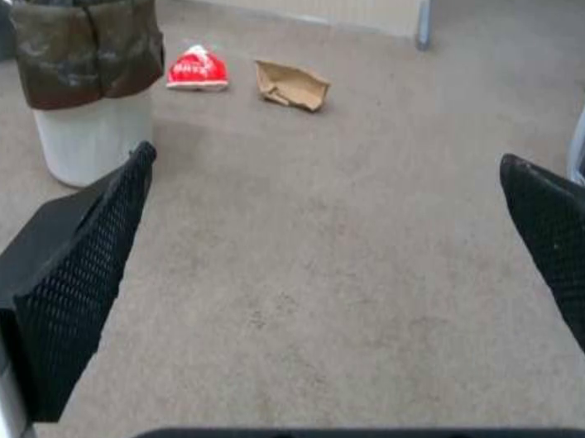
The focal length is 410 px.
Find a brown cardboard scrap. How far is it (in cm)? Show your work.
Position in the image: (293, 85)
Edge pixels: (256, 78), (326, 96)
Size in pixels = sqrt((326 - 256)^2 + (96 - 78)^2) = 72 px
Physical size ≈ 18.5 cm
Depth = focal length * physical size / size in pixels = 410 * 18.5 / 72 = 105.3 cm
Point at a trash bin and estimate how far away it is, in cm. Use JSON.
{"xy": [88, 69], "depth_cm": 62.8}
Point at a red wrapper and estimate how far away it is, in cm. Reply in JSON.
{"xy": [196, 69], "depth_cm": 106.7}
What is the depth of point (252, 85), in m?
1.114
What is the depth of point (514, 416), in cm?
47.2
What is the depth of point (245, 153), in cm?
85.2
